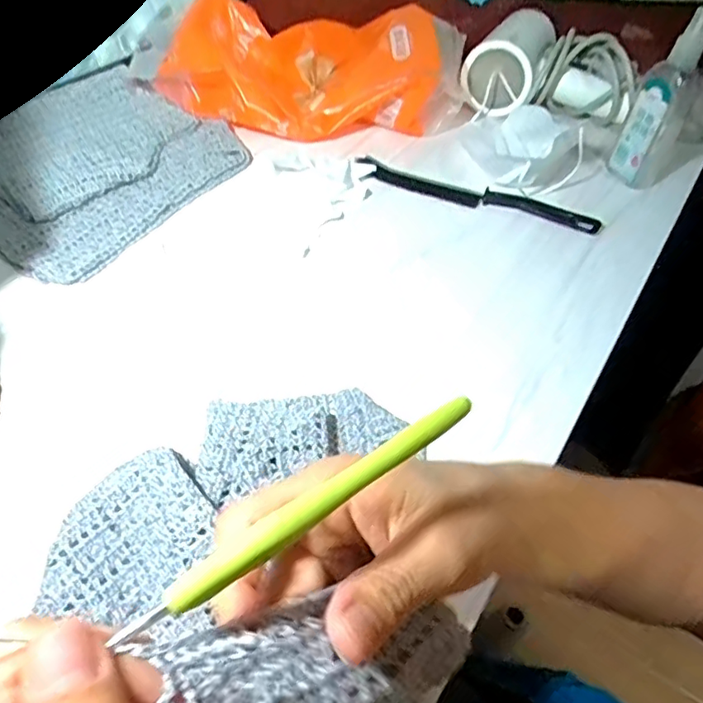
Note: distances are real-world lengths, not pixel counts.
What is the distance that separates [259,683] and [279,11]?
732 millimetres

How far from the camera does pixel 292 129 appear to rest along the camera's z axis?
58.3cm

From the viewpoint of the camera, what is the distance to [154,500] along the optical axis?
0.966 ft

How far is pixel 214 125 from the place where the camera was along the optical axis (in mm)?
590

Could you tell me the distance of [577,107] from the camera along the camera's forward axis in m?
0.660

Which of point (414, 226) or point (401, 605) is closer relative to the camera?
point (401, 605)

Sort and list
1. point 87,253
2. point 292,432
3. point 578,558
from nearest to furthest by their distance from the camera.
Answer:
point 578,558 < point 292,432 < point 87,253

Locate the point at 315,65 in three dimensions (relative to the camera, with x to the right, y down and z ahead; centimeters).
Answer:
(-4.1, -31.6, 65.3)

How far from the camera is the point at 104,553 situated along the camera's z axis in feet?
0.939

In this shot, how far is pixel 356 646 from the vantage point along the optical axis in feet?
0.483

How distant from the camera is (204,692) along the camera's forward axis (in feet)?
0.430

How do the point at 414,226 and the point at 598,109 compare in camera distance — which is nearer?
the point at 414,226

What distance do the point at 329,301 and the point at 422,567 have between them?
34.5 cm

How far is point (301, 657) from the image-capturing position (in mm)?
153

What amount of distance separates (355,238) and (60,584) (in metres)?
0.352

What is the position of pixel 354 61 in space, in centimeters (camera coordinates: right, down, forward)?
(0.3, -30.9, 63.3)

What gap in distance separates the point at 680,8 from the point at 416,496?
0.770 metres

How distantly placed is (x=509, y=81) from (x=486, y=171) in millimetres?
151

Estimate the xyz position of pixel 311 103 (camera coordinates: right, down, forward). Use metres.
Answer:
(-0.042, -0.261, 0.621)

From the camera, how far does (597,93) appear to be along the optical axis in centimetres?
61.7

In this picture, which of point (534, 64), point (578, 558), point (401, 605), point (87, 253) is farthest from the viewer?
point (534, 64)

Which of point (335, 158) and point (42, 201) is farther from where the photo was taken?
point (335, 158)

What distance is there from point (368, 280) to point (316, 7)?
389mm
